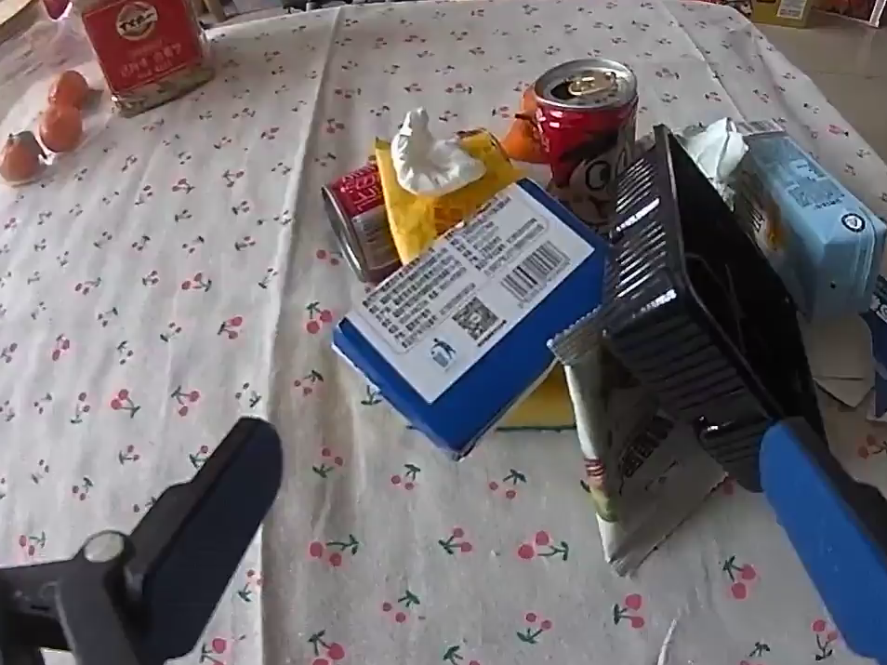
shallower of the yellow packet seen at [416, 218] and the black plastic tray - the black plastic tray
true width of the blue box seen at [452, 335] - 5.7 centimetres
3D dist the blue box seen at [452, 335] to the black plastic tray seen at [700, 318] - 7.6 centimetres
